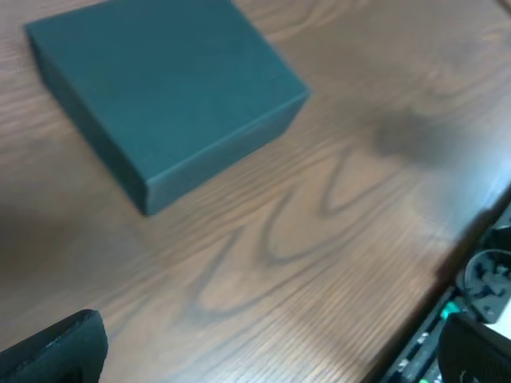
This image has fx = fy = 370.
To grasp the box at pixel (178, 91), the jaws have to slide left.
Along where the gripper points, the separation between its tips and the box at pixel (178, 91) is 0.27 m.
